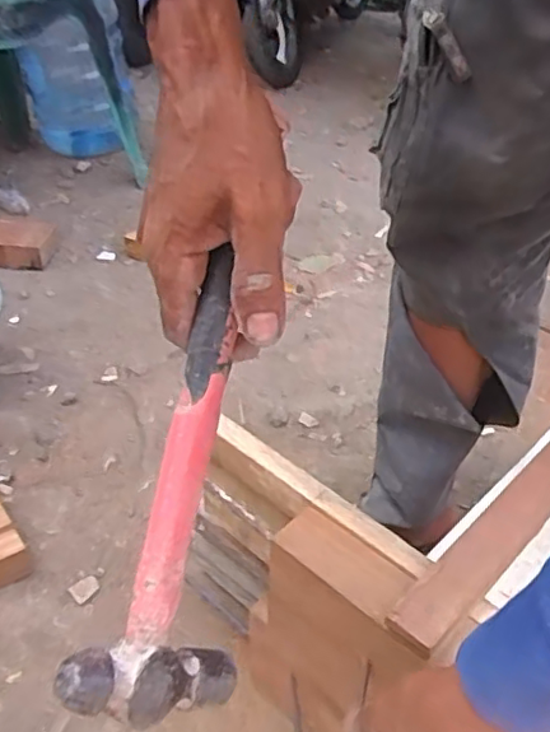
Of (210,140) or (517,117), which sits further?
(517,117)

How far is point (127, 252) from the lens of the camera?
1394 millimetres

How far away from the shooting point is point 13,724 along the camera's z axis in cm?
67.5

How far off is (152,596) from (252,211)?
0.186 m

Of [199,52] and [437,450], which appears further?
[437,450]

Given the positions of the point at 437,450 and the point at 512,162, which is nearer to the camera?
the point at 512,162

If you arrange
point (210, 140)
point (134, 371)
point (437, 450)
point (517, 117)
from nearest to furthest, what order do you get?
point (210, 140) → point (517, 117) → point (437, 450) → point (134, 371)

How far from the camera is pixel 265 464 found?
1.842 feet

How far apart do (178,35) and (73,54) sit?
144.1 cm

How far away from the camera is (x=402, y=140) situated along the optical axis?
57.9 cm

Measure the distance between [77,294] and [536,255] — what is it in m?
0.887

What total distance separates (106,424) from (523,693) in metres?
0.783

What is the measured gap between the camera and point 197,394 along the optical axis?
35.2cm

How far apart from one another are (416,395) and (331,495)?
21.7 centimetres

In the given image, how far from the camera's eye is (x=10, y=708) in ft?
2.259

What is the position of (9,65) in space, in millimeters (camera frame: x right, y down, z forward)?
(-643, -730, 1757)

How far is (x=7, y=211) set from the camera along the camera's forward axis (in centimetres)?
148.8

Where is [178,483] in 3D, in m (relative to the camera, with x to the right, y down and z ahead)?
(-0.046, 0.057, 0.344)

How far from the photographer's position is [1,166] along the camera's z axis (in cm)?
180.4

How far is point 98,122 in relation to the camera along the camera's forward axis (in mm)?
1699

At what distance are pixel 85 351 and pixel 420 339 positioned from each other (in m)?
0.643

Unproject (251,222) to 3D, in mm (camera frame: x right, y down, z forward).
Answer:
(-10, -67, 334)

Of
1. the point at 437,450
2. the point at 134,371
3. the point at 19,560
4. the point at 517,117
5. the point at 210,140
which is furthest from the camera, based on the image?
the point at 134,371
